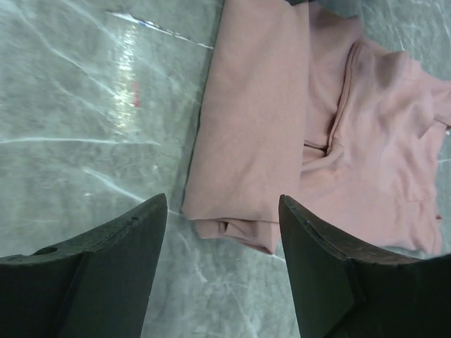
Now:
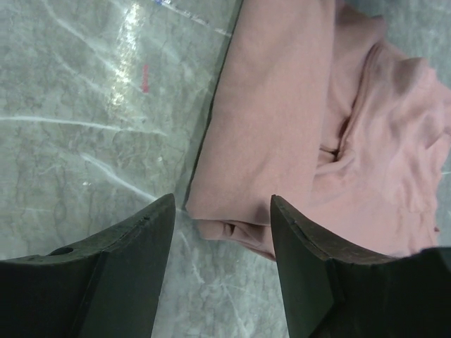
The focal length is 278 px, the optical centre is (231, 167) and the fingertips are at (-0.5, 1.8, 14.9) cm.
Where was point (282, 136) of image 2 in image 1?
[266, 137]
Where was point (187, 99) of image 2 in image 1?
[176, 110]
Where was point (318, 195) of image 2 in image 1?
[311, 190]
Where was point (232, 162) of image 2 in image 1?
[221, 164]
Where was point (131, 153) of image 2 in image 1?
[128, 164]
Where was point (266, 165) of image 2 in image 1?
[253, 164]
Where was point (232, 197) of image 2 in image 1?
[224, 196]
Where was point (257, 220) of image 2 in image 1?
[248, 215]
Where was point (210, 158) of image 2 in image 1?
[200, 162]
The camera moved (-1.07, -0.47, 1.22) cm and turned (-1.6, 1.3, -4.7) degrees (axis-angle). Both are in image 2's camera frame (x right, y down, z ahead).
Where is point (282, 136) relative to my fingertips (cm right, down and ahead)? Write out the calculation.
In image 1: (266, 137)
Lens distortion: small
With the camera's turn undone = (266, 137) rotated by (1.6, -1.3, 4.7) degrees = (262, 132)
Parallax in x = 262 − 282 = -20 px
Pixels from centre = 262 − 231 = 31 px
Depth = (focal length × move right − pixels from centre × move ahead) / parallax = (278 × (-1.07) − 31 × 1.22) / (-20) = (-297.46 − 37.82) / (-20) = -335.28 / (-20) = 16.8 cm
Right of the camera = (x − centre x) × depth / focal length = (282 − 231) × 16.8 / 278 = 3.1 cm
Down from the camera = (y − centre y) × depth / focal length = (136 − 167) × 16.8 / 278 = -1.9 cm
From the fingertips = (right, down, depth) − fingertips = (3.1, -1.9, 16.8) − (-0.5, 1.8, 14.9) = (3.6, -3.7, 1.9) cm
Is that point where the fingertips would close? no
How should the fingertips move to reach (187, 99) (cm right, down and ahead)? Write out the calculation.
In image 1: (176, 110)
Lens distortion: small
With the camera's turn undone = (176, 110) rotated by (1.6, -1.3, 4.7) degrees = (174, 97)
Parallax in x = 174 − 187 = -13 px
Pixels from centre = 174 − 231 = -57 px
Depth = (focal length × move right − pixels from centre × move ahead) / parallax = (278 × (-1.07) − (-57) × 1.22) / (-13) = (-297.46 − (-69.54)) / (-13) = -227.92 / (-13) = 17.5 cm
Right of the camera = (x − centre x) × depth / focal length = (187 − 231) × 17.5 / 278 = -2.8 cm
Down from the camera = (y − centre y) × depth / focal length = (99 − 167) × 17.5 / 278 = -4.3 cm
From the fingertips = (right, down, depth) − fingertips = (-2.8, -4.3, 17.5) − (-0.5, 1.8, 14.9) = (-2.3, -6.1, 2.6) cm
Is that point where the fingertips would close? no
